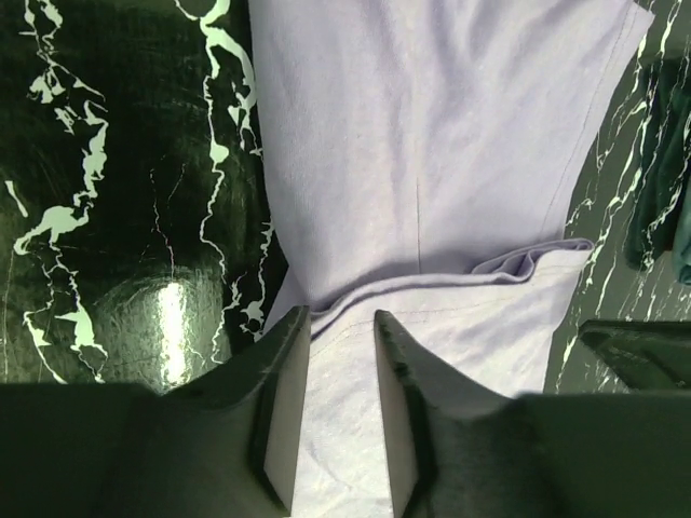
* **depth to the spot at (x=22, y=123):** 12.0 cm
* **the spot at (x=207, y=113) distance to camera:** 14.8 cm
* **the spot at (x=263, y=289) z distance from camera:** 18.5 cm
